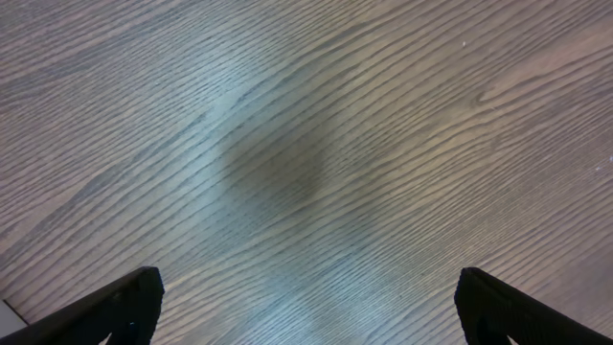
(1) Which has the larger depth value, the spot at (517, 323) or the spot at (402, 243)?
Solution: The more distant is the spot at (402, 243).
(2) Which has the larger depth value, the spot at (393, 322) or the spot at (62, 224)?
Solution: The more distant is the spot at (393, 322).
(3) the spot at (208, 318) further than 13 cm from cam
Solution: yep
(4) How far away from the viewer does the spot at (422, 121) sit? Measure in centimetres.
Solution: About 30.8 cm.
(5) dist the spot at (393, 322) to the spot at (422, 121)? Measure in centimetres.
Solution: My estimate is 21.7 cm.
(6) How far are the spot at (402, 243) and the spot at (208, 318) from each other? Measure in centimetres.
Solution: ~21.1 cm
